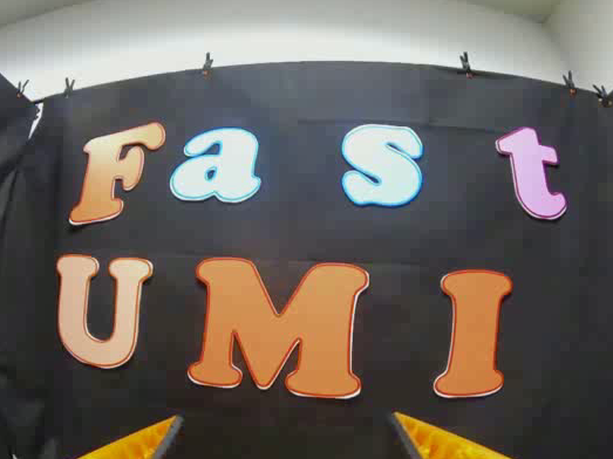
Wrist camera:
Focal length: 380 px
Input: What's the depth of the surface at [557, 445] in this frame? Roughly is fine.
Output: 588 mm
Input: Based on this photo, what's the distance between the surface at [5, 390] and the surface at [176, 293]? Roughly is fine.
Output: 693 mm
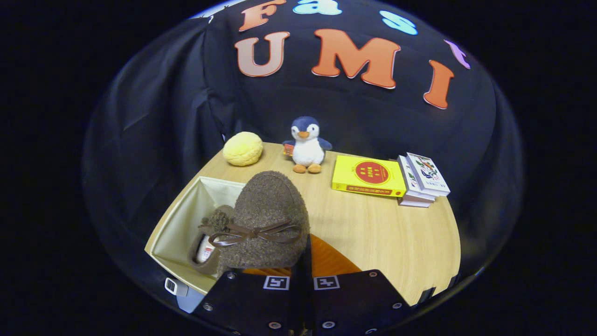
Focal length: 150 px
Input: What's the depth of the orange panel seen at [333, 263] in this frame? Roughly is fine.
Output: 91 mm
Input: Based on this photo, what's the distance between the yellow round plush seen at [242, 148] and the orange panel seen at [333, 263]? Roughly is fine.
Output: 545 mm
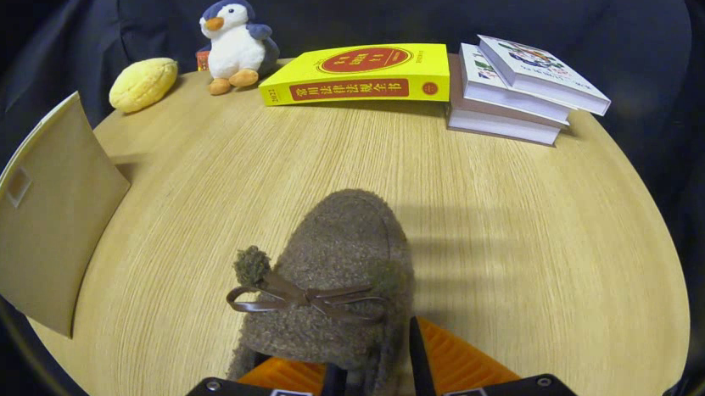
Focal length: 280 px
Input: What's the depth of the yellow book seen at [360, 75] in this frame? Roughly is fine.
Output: 320 mm
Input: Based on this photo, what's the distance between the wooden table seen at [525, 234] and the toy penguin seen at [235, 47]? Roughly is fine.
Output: 538 mm
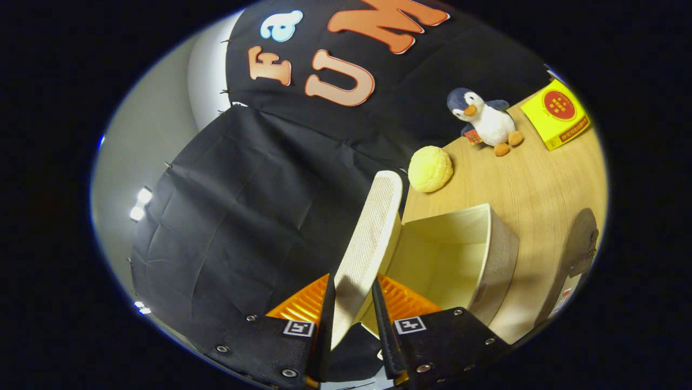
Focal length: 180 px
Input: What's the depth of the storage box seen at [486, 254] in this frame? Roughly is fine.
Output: 144 mm
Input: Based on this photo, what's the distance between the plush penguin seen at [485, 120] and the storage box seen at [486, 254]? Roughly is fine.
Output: 386 mm
